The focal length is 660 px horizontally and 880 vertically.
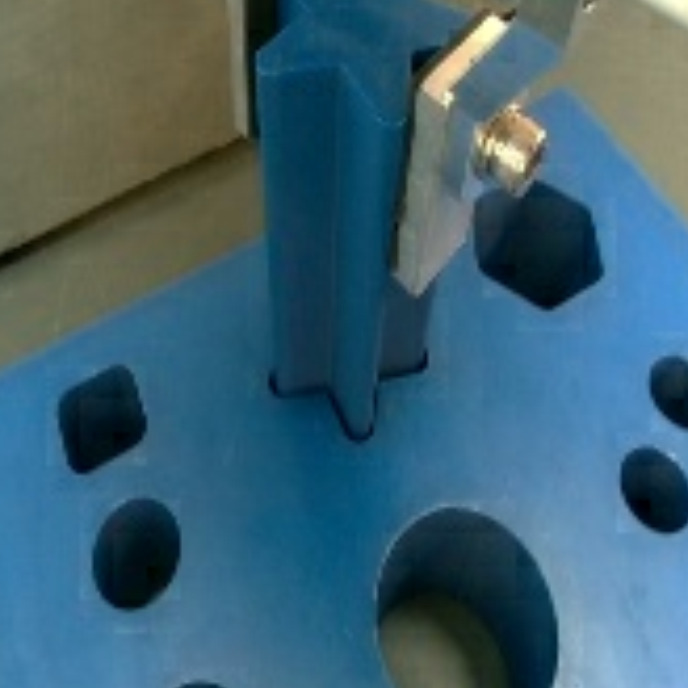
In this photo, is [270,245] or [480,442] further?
[480,442]

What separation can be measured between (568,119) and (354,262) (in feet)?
0.428

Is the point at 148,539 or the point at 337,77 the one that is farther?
the point at 148,539

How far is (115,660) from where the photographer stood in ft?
0.499

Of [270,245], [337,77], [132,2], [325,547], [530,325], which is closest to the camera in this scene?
[337,77]

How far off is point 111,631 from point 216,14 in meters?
0.209

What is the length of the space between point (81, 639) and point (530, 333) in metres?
0.135

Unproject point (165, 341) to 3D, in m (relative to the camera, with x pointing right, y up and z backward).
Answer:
(-0.052, 0.001, -0.189)

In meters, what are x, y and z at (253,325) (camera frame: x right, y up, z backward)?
(-0.027, 0.004, -0.192)

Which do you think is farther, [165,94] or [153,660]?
[165,94]

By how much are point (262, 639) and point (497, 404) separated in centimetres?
7.9

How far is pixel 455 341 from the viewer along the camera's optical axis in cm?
19.3

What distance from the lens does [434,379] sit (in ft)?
0.613

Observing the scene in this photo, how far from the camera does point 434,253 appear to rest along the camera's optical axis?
0.415ft

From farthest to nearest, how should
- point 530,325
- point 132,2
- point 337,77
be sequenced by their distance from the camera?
point 132,2
point 530,325
point 337,77

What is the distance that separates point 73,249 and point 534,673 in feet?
0.700

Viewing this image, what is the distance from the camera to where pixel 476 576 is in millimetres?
188

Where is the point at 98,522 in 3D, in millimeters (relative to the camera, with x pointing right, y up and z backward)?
(-63, -34, -166)

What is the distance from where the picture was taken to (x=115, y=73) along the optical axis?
27.3cm

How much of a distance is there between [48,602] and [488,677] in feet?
0.399

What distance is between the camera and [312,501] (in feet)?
0.558

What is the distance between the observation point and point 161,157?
0.286 m

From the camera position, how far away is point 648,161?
302 mm
